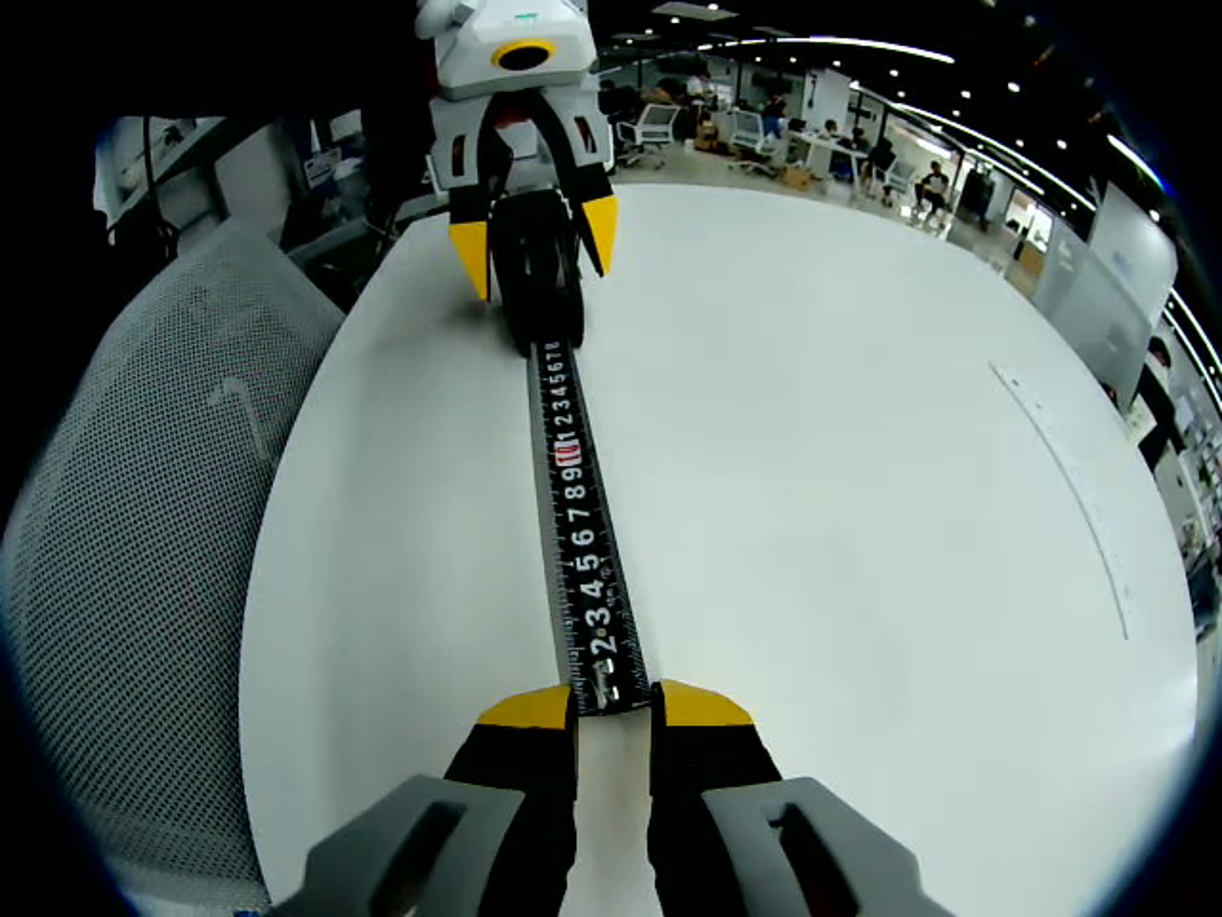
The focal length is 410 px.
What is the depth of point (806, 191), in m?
2.981
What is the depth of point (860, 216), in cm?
48.9
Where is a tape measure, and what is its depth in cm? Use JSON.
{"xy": [608, 679], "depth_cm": 11.6}
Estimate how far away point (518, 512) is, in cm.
16.8
